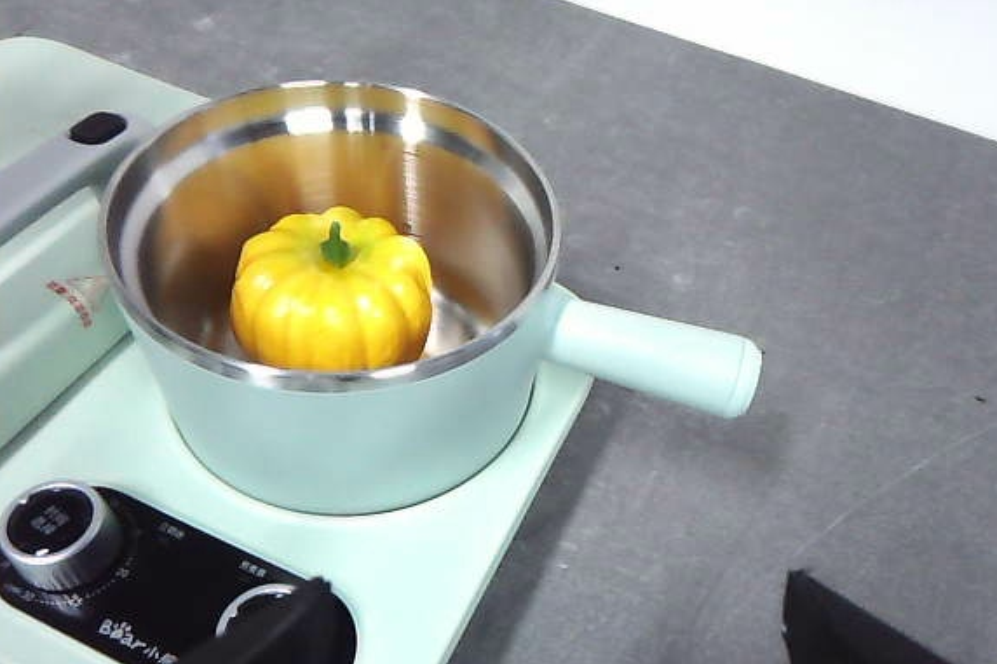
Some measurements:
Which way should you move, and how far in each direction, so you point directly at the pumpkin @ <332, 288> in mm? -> left by 86, up by 7
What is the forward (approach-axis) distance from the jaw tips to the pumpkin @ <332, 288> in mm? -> 194
